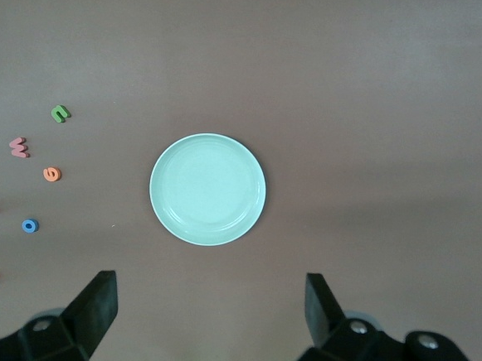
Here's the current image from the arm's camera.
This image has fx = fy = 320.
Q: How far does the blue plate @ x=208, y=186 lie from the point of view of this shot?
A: The camera is 0.565 m from the blue plate @ x=208, y=186.
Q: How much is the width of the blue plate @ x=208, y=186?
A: I'd say 0.197 m.
